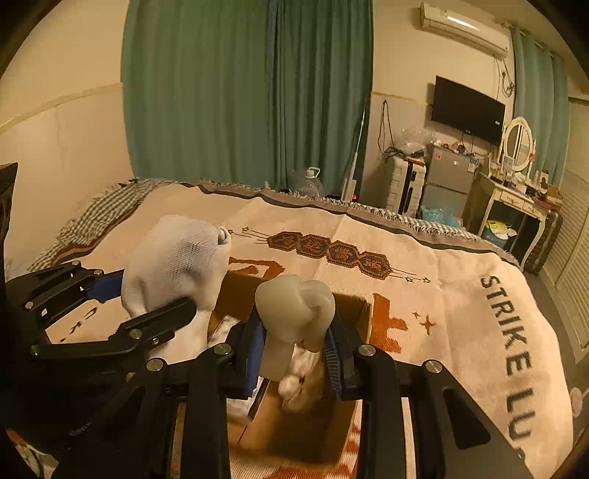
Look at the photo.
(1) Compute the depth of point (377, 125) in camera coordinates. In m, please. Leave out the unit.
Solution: 1.720
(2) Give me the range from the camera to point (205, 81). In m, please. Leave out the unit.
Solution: 1.065
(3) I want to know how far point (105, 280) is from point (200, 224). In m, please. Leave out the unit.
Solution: 0.080
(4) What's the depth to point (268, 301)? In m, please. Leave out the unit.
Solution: 0.102
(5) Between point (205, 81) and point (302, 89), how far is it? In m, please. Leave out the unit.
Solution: 1.052
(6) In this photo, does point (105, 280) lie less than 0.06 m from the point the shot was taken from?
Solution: No.
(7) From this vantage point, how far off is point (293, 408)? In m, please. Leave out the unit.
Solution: 0.215
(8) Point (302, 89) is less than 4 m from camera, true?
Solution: Yes.
